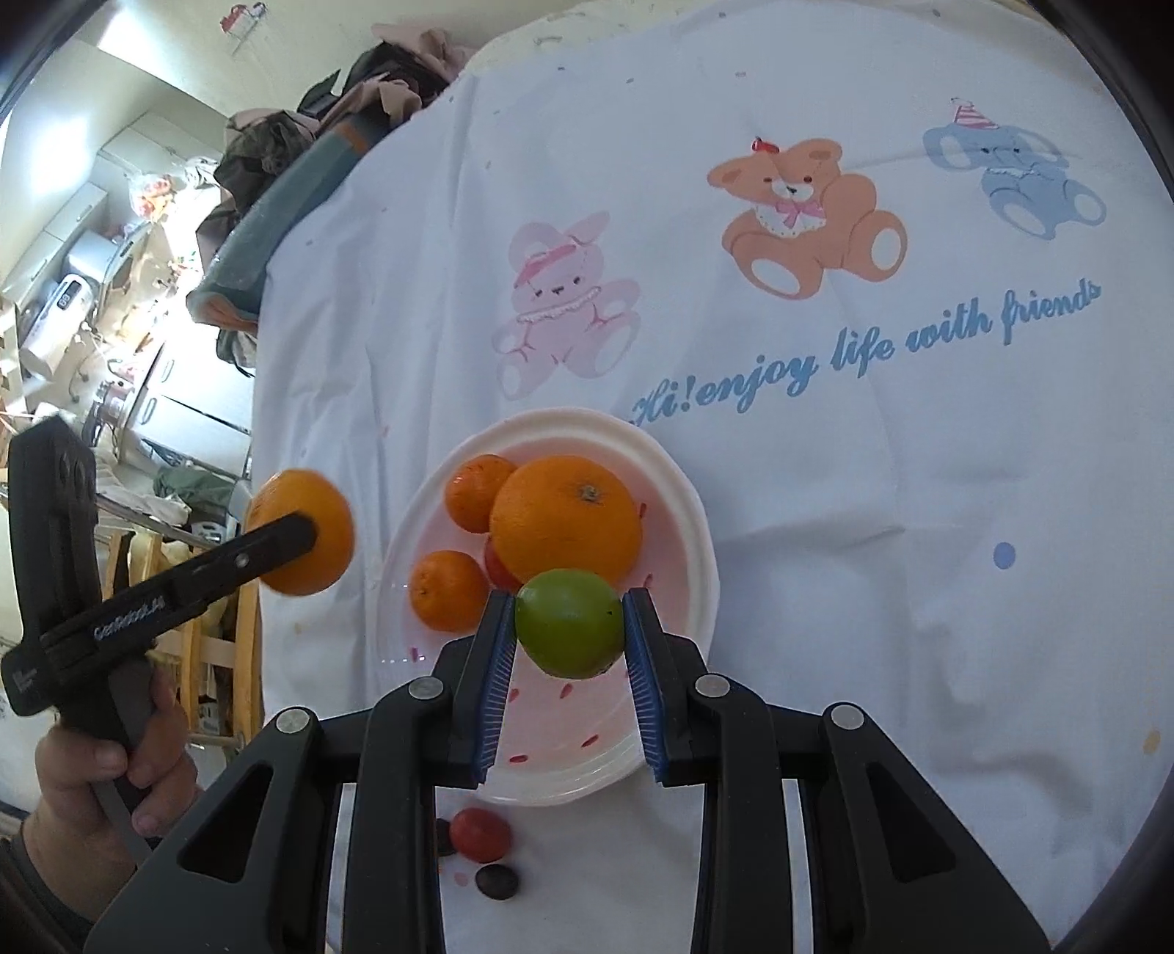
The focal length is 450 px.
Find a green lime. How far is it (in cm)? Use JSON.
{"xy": [569, 622], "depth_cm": 11.3}
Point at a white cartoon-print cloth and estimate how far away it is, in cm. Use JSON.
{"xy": [881, 441], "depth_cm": 14.7}
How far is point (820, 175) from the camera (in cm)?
18.8
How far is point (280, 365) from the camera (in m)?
0.409
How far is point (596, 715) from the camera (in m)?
0.185
